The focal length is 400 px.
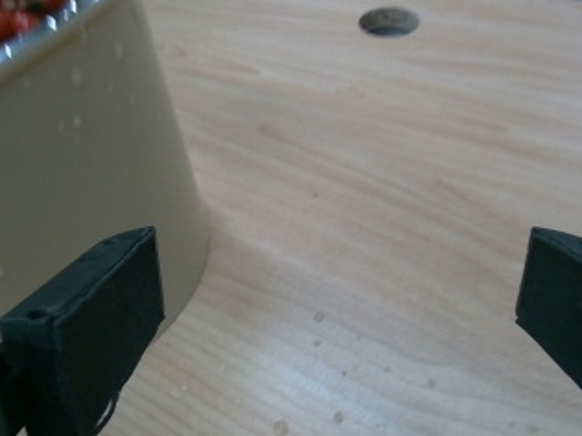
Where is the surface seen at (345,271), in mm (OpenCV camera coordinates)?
(26, 26, 193)

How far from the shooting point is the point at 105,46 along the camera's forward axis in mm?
110

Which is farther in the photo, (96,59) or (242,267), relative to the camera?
(242,267)

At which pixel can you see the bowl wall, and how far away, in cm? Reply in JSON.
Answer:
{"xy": [45, 172], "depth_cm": 10.9}

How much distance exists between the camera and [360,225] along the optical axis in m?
0.21

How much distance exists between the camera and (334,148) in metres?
0.24

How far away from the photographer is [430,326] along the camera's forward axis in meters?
0.17

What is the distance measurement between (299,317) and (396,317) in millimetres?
44

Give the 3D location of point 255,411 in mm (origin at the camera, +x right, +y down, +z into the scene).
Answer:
(-14, 78, 161)

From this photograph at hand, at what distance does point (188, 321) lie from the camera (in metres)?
0.19

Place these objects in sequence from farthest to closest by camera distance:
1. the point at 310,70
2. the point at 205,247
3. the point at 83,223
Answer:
the point at 310,70 → the point at 205,247 → the point at 83,223

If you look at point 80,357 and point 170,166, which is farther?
point 170,166

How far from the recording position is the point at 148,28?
0.13 metres

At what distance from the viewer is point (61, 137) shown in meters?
0.11

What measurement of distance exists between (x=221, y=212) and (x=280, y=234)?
1.48 inches

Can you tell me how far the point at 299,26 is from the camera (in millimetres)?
336

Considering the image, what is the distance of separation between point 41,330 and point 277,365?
12.5 centimetres

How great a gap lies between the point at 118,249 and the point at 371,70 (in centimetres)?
25.3
